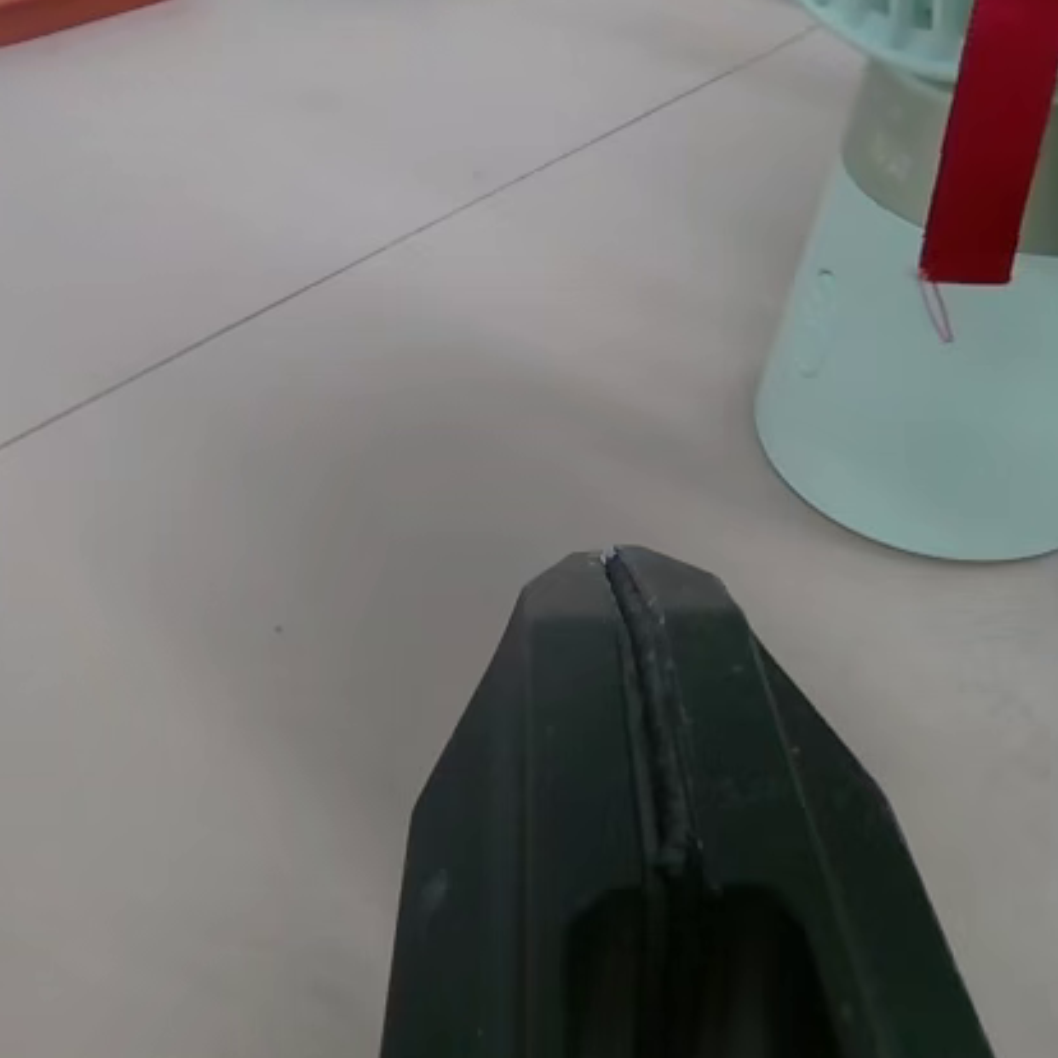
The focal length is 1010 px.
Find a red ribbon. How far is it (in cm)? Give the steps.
Position in the image: (992, 88)
Edge pixels: (956, 87), (1049, 104)
Size in pixels = √((1049 − 956)² + (104 − 87)²) = 95 px
True size ≈ 1.1 cm
Distance = focal length × true size / size in pixels = 1010 × 1.1 / 95 = 11.7 cm
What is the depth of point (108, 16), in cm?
41.3
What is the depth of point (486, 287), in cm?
26.5
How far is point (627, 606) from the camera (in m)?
0.078
